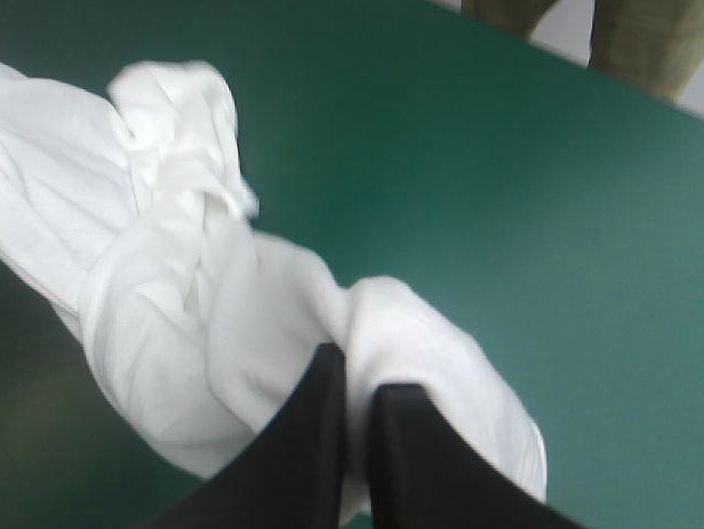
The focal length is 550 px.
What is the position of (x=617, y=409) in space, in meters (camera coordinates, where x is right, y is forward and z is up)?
(0.197, 0.419, -0.107)

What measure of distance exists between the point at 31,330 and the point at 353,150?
313 mm

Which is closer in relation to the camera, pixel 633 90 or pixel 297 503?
pixel 297 503

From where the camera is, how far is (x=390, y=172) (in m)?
0.51

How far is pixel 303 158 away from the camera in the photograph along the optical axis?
51.4 cm

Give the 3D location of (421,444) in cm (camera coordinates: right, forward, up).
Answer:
(1.0, 8.1, -2.6)

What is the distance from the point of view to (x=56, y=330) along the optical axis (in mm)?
456

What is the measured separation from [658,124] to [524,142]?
12.8 cm

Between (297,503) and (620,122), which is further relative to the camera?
(620,122)

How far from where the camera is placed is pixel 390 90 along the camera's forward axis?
21.44 inches

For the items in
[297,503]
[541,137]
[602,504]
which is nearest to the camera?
[297,503]

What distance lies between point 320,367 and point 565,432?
36.2cm

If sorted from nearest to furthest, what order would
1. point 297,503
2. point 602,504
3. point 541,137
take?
point 297,503 < point 602,504 < point 541,137

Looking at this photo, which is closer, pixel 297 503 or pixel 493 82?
pixel 297 503

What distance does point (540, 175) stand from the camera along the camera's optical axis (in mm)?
500

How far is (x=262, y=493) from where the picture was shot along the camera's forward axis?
2.67 inches

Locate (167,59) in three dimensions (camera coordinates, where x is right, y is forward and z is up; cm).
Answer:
(-19.2, 56.7, 21.2)

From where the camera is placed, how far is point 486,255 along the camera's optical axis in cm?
47.1

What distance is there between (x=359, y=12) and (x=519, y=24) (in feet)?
1.48

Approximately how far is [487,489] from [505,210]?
0.44m

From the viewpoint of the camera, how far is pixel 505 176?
0.50m

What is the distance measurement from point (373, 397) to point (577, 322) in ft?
1.27

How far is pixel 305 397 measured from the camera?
0.10 meters
